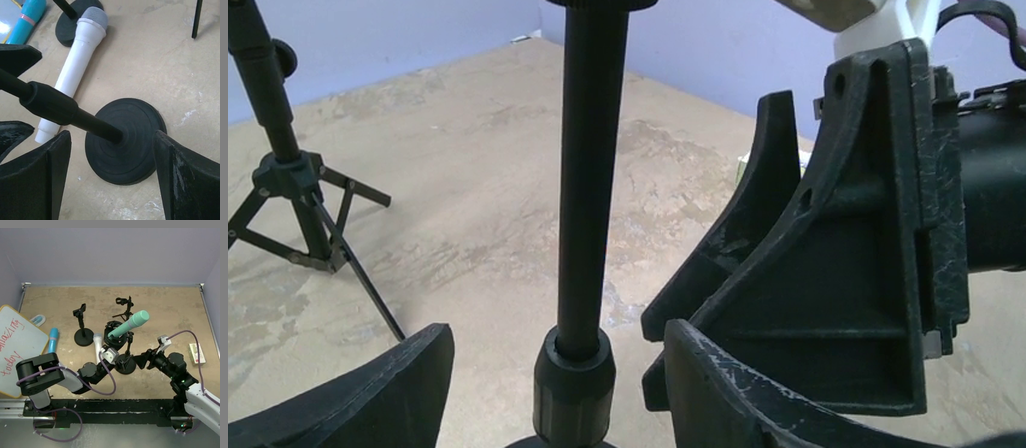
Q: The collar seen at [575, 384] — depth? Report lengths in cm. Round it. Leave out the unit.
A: 14
